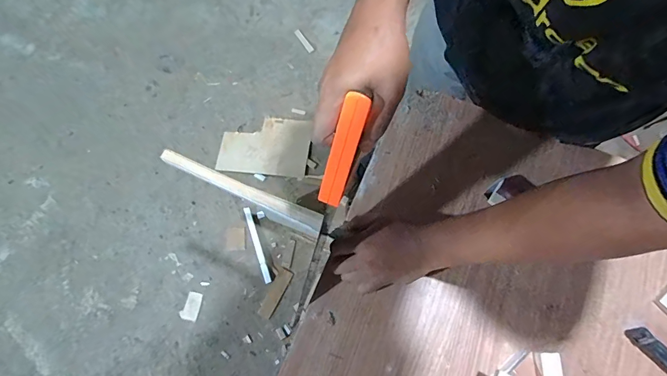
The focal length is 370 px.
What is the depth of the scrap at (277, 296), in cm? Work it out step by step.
Opposite edges: (287, 269), (262, 317)
Real size ≈ 18.3 cm
Apparent size = √((287 - 262)² + (317 - 269)²) = 54 px
Distance from the camera = focal length · real size / apparent size = 370 · 18.3 / 54 = 125.4 cm
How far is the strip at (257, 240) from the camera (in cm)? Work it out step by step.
Opposite edges: (248, 207), (268, 283)
Real size ≈ 27.8 cm
Apparent size = √((268 - 248)² + (283 - 207)²) = 79 px
Distance from the camera = focal length · real size / apparent size = 370 · 27.8 / 79 = 130.2 cm
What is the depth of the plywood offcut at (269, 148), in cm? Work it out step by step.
Opposite edges: (221, 141), (309, 149)
Real size ≈ 33.3 cm
Apparent size = √((309 - 221)² + (149 - 141)²) = 88 px
Distance from the camera = focal length · real size / apparent size = 370 · 33.3 / 88 = 140.0 cm
